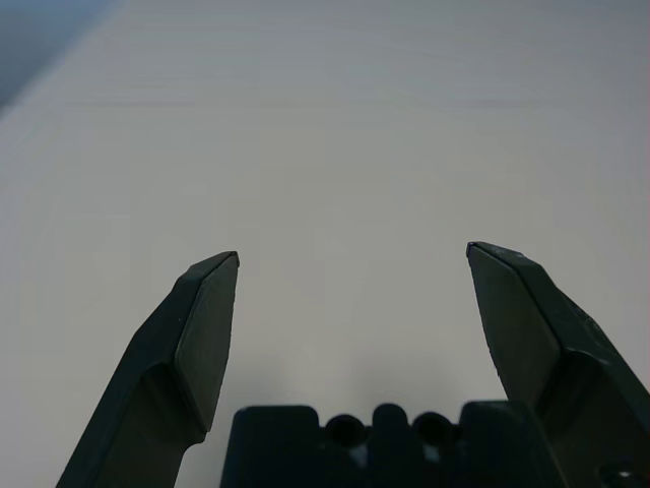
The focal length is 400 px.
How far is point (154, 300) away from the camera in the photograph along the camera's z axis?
22.9cm

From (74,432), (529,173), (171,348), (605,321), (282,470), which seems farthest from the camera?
(529,173)

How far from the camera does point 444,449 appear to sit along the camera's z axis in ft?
0.189

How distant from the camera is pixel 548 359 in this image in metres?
0.076

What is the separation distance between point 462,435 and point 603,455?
29 mm

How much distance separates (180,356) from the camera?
77 mm

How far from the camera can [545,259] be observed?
0.906ft

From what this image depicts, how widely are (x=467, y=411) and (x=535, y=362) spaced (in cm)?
2.8

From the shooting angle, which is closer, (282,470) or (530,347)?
(282,470)

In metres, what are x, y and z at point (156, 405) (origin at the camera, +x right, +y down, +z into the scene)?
(-0.032, 0.030, 0.075)

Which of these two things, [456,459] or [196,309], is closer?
[456,459]

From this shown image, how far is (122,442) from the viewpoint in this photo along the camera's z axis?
0.064 m

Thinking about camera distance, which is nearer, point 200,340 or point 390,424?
point 390,424

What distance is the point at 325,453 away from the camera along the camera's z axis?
5.7 cm

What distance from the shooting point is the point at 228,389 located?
192 millimetres

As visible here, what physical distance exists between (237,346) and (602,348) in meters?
0.173

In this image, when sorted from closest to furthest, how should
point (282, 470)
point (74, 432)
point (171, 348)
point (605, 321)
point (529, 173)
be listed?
point (282, 470) < point (171, 348) < point (74, 432) < point (605, 321) < point (529, 173)

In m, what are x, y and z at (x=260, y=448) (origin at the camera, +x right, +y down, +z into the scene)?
(-0.010, 0.029, 0.058)

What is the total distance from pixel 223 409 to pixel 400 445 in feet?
0.488

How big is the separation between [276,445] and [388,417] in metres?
0.017

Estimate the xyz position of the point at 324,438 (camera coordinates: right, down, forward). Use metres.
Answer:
(0.000, 0.028, 0.059)

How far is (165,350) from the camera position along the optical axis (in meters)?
0.076
